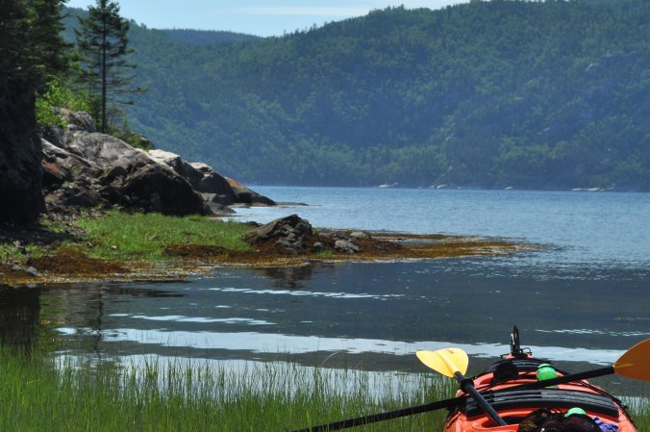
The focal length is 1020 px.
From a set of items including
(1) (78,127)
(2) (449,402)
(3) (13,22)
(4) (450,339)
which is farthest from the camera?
(1) (78,127)

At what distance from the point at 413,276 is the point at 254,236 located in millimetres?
7885

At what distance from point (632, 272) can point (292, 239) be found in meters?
13.1

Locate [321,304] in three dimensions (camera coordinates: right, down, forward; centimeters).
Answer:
(-8, 221, 2540)

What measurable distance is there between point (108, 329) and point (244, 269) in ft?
46.7

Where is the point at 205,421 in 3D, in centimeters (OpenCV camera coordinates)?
(-105, 181, 904)

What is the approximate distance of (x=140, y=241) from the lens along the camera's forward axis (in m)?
35.4

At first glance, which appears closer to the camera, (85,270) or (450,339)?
(450,339)

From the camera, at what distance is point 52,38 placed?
55.4 m

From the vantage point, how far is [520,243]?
5480cm

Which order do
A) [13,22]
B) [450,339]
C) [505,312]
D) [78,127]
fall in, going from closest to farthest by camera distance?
[450,339] < [505,312] < [13,22] < [78,127]

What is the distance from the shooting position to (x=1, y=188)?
32.7 metres

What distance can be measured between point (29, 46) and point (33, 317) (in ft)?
79.2

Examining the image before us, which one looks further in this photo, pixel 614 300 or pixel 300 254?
pixel 300 254

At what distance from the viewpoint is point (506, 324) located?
22.8 metres

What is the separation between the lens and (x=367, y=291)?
95.7 ft

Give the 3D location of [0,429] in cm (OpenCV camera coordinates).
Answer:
(-275, 181, 877)

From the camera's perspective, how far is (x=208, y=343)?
709 inches

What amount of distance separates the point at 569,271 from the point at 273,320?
1899 centimetres

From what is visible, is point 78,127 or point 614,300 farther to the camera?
point 78,127

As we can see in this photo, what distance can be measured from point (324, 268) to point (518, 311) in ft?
36.5

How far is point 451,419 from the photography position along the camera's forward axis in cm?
898

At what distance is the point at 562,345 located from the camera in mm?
19452
